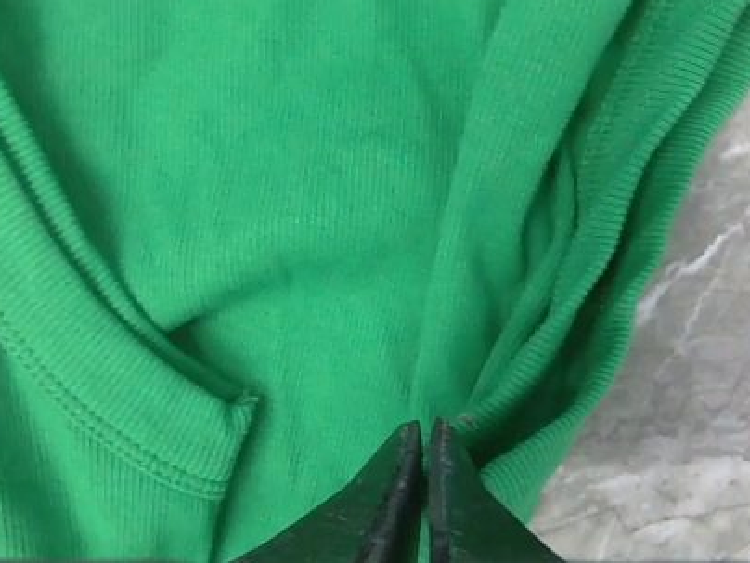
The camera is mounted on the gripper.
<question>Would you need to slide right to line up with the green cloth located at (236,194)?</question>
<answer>no</answer>
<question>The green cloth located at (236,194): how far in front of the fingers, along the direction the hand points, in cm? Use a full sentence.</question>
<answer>Only counting the approach direction, the green cloth located at (236,194) is forward of the fingertip plane by 6 cm.</answer>
